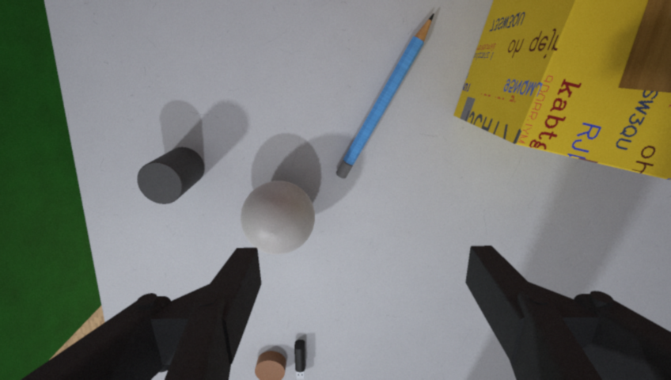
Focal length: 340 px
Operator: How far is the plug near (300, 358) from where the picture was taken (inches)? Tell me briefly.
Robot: Along the camera's viewing axis, the plug near (300, 358) is 13.1 inches out.
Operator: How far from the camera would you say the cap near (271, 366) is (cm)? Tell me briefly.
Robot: The camera is separated from the cap near (271, 366) by 33.9 centimeters.
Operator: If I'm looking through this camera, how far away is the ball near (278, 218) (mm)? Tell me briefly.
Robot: In camera coordinates, the ball near (278, 218) has a depth of 234 millimeters.
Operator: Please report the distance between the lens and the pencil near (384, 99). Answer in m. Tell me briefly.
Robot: The depth of the pencil near (384, 99) is 0.249 meters.
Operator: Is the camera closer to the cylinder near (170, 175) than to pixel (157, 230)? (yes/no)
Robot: Yes.
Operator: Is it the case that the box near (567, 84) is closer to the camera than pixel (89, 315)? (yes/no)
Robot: Yes.
